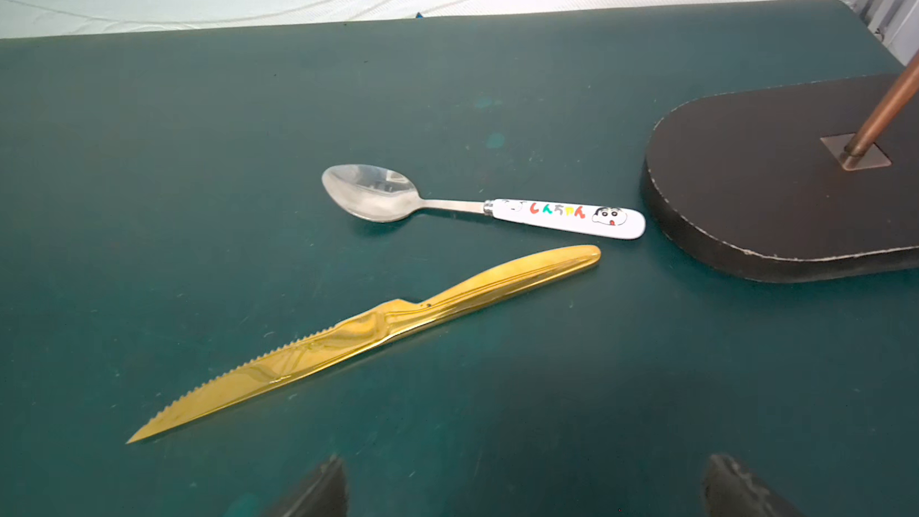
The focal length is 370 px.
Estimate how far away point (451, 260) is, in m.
0.22
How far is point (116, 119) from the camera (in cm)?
31.3
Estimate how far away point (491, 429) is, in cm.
16.4
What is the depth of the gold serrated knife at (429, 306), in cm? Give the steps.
Actual span ≈ 22.4 cm
Edges: (161, 411), (589, 245)
Apparent span = sqrt((589 - 161)^2 + (411 - 245)^2) = 459 px
Depth = focal length * actual span / apparent span = 370 * 22.4 / 459 = 18.1 cm
